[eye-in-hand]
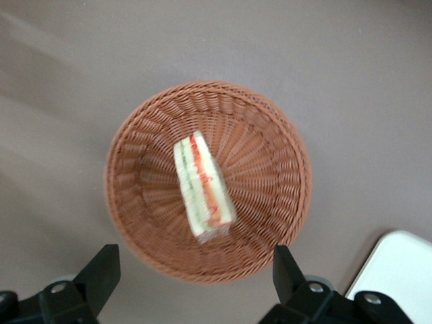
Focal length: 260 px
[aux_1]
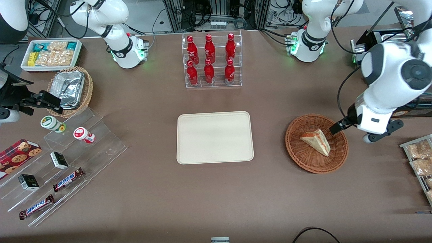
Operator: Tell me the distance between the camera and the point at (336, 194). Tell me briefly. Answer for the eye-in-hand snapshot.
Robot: Looks like 16.7 in.
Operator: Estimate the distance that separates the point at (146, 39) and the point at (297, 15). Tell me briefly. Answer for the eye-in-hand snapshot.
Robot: I get 9.1 in.
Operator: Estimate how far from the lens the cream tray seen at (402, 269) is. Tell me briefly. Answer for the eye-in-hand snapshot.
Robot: Its depth is about 17.3 in.
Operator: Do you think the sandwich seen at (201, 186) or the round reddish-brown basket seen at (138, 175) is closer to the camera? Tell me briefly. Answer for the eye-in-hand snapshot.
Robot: Should be the sandwich.
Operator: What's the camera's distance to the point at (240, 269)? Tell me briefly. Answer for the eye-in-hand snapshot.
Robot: Roughly 15.3 in.
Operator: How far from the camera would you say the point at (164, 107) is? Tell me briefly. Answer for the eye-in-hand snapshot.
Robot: Roughly 14.3 in from the viewpoint.
